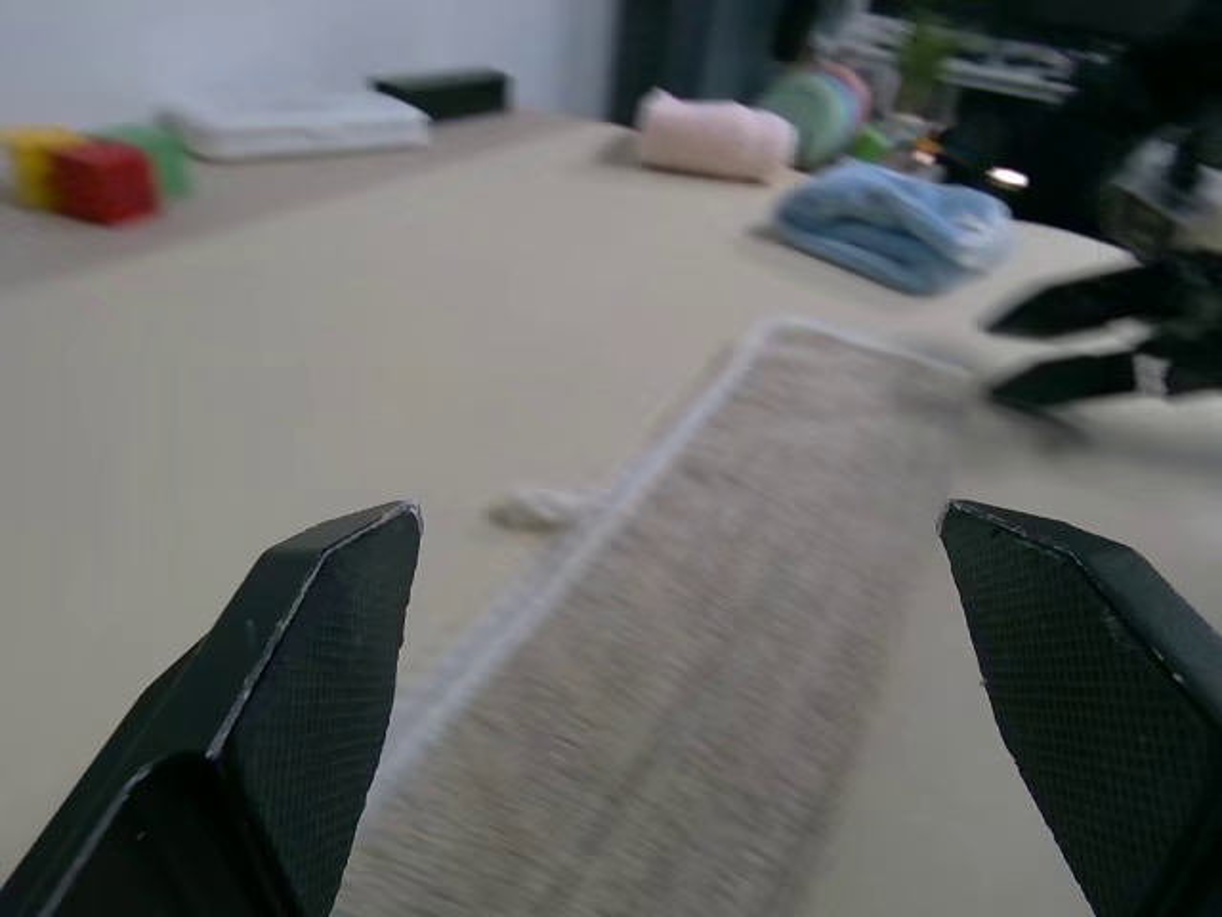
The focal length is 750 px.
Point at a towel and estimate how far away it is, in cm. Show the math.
Position in the image: (909, 234)
Endpoints: (781, 202), (1003, 256)
Apparent size = √((1003 − 781)² + (256 − 202)²) = 228 px
Actual size ≈ 16.4 cm
Depth = focal length × actual size / apparent size = 750 × 16.4 / 228 = 53.9 cm
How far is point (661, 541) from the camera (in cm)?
25.2
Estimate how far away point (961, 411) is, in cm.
36.2
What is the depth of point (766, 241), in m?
0.563
